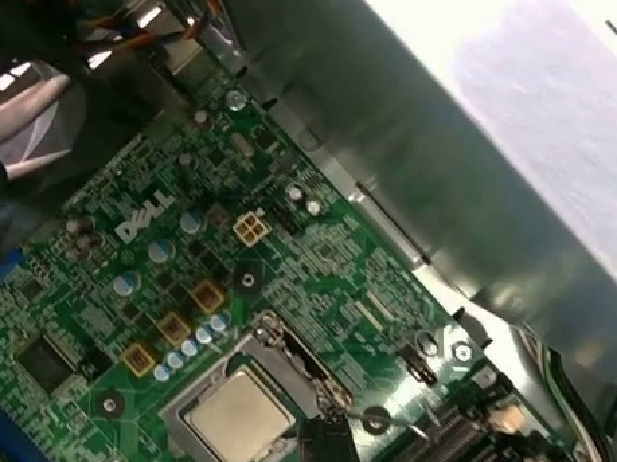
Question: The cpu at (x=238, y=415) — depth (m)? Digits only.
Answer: 0.207

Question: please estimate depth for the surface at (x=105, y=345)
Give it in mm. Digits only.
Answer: 210

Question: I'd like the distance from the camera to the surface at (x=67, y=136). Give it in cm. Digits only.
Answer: 14.4

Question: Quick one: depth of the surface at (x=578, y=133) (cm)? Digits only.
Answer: 6.7

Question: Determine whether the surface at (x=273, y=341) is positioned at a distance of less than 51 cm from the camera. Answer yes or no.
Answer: Yes.

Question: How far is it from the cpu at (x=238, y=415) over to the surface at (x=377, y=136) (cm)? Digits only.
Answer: 13.3

